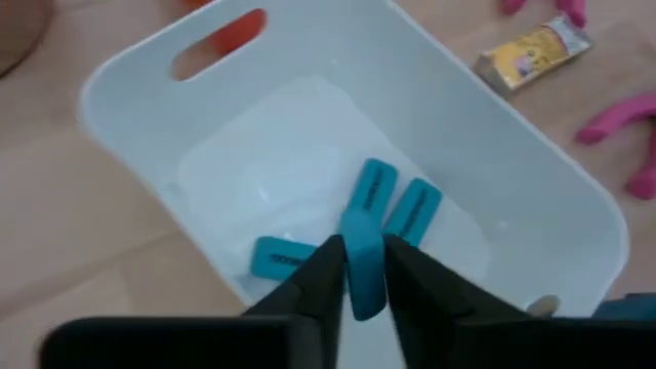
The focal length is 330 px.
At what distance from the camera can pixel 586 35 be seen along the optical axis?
258 millimetres

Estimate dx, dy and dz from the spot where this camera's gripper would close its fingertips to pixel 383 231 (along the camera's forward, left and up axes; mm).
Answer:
(84, -21, -6)

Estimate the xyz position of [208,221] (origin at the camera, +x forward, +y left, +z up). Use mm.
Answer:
(194, 72, -20)

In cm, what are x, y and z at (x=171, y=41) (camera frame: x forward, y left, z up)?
(14.7, 7.1, 6.5)

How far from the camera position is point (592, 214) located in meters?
0.14

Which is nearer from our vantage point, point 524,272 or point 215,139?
point 524,272

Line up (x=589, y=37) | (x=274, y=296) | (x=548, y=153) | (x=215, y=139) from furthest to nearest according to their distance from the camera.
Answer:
(x=589, y=37) → (x=215, y=139) → (x=548, y=153) → (x=274, y=296)

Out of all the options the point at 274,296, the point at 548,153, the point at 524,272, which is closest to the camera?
the point at 274,296

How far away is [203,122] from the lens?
0.652 ft

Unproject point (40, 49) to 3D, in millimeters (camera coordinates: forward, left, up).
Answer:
(220, 194, 92)

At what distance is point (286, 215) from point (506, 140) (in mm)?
125

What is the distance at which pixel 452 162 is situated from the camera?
19.3 cm

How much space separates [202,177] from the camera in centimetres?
20.1

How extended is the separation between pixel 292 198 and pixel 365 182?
46 mm

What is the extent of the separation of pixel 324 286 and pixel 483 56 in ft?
0.78

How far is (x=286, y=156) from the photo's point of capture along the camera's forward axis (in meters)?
0.21

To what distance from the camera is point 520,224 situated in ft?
0.60

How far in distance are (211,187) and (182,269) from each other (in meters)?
0.05

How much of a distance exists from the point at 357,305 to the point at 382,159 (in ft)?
0.45

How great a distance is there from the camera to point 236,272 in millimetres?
187

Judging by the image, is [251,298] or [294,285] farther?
[251,298]

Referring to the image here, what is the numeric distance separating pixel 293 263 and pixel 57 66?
0.673ft

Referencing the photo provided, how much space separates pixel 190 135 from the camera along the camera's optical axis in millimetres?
199

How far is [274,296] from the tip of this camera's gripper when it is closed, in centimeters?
4.8

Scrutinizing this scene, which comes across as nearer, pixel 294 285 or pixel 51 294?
pixel 294 285

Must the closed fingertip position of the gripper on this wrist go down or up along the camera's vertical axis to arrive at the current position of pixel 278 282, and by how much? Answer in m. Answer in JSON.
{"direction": "down", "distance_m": 0.033}

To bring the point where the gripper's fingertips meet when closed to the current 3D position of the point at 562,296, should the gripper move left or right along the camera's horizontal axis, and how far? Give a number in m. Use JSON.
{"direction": "right", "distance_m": 0.088}
